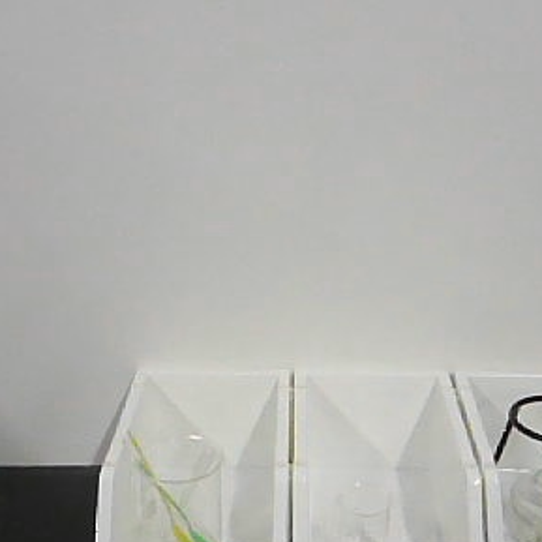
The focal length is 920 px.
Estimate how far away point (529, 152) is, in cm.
83.0
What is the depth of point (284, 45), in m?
0.793
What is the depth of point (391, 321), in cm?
89.8
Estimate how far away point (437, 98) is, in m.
0.811
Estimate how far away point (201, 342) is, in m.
0.911
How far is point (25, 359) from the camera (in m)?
0.916
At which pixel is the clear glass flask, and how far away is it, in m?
(531, 507), 0.875 m
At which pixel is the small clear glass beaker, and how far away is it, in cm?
(362, 516), 87.5 cm
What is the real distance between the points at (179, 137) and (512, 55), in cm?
30.0
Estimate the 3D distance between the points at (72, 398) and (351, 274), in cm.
30.9
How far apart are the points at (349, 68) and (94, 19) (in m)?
0.222
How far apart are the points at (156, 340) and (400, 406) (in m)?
0.250
